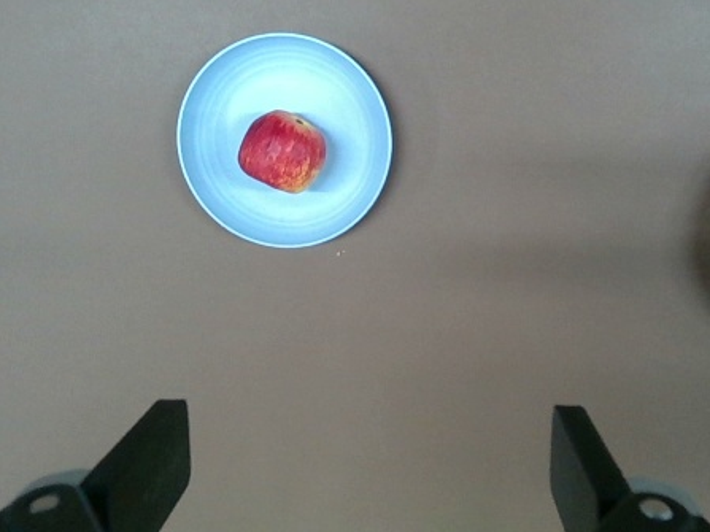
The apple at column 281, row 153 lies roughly 38.5 centimeters from the fingertips.
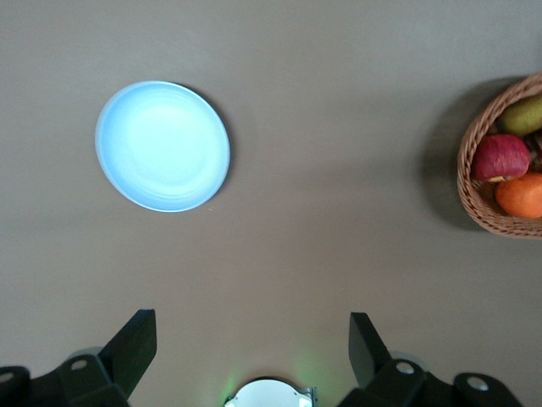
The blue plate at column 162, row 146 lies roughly 41.4 centimeters from the fingertips.
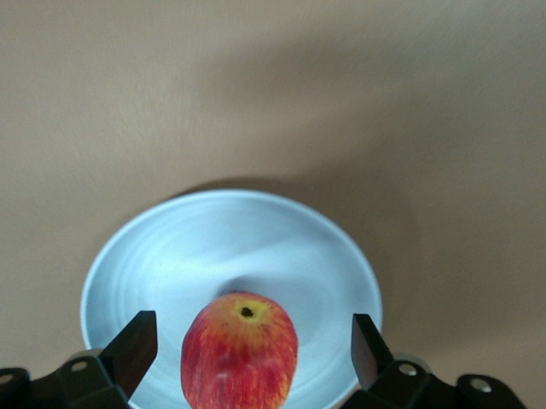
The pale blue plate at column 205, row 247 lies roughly 7.6 centimeters from the fingertips.
